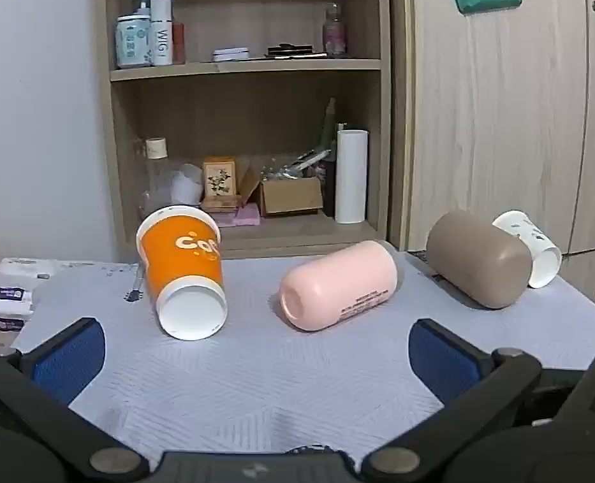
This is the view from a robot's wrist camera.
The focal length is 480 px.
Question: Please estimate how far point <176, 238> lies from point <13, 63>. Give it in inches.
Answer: 35.2 inches

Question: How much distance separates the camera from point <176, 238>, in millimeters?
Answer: 442 millimeters

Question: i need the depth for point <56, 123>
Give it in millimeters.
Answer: 1037 millimeters

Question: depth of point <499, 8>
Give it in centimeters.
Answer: 69.1 centimeters

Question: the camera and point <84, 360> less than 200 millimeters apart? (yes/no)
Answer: yes

